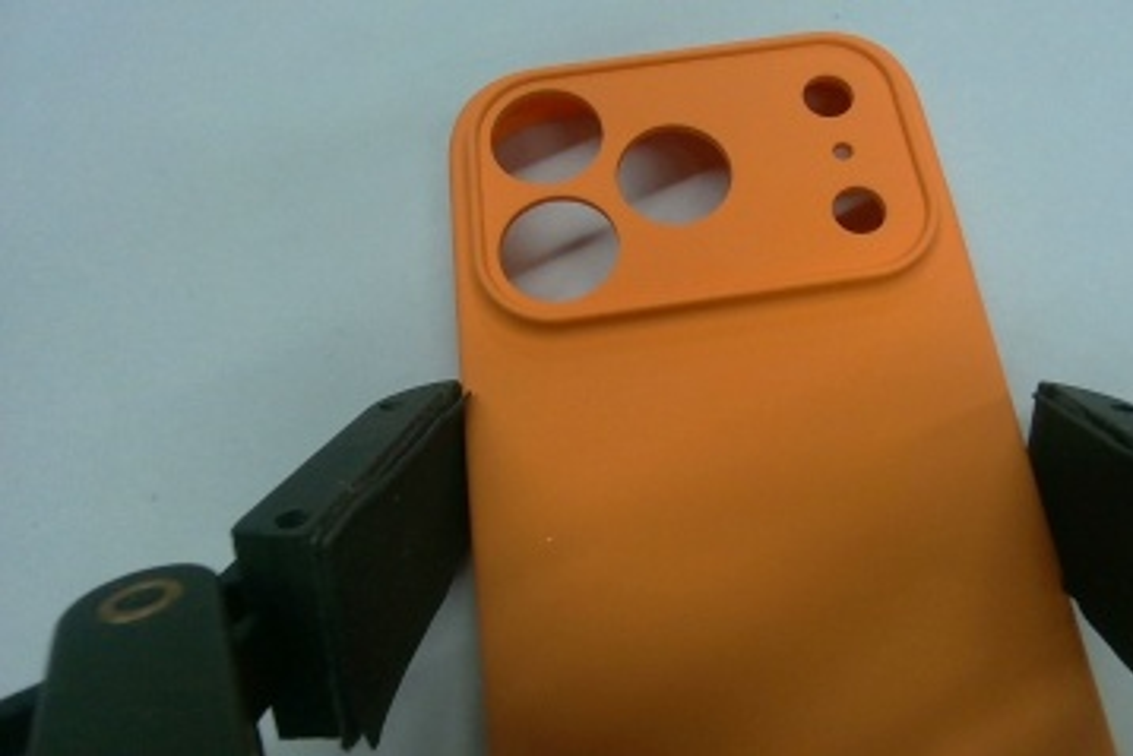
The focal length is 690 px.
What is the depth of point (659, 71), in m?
0.094
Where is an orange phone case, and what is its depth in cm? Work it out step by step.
Position in the image: (770, 586)
Opposite edges: (468, 431), (1005, 392)
Apparent size = sqrt((1005 - 468)**2 + (431 - 392)**2) = 538 px
True size ~ 6.7 cm
Distance from the camera = focal length * true size / apparent size = 690 * 6.7 / 538 = 8.6 cm
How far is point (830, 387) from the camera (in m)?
0.085
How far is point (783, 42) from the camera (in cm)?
9.4
